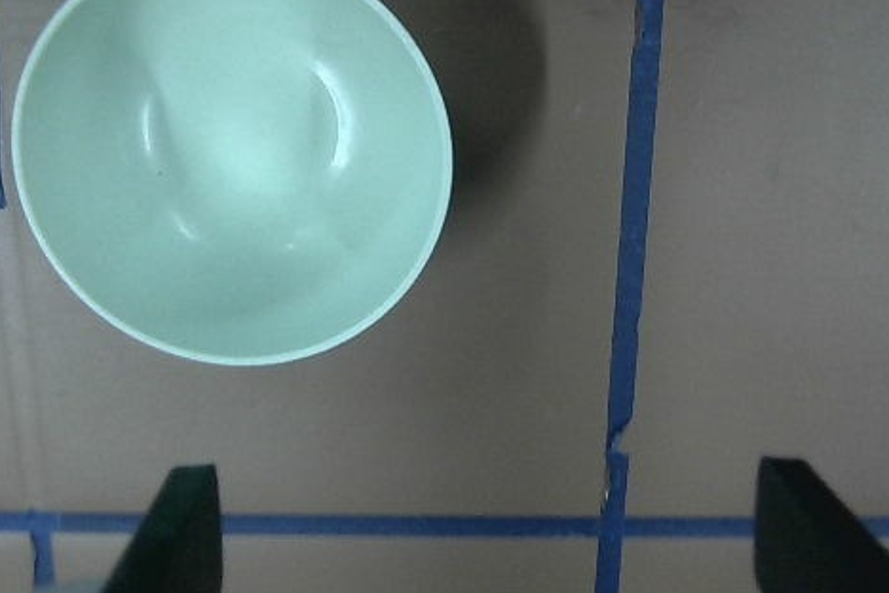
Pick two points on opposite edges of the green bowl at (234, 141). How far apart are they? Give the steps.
True size ≈ 13.3 cm
Edge pixels: (14, 152), (451, 152)
Apparent size = 451 − 14 = 437 px
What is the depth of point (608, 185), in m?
0.323
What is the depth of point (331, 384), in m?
0.347
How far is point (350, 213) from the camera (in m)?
0.313
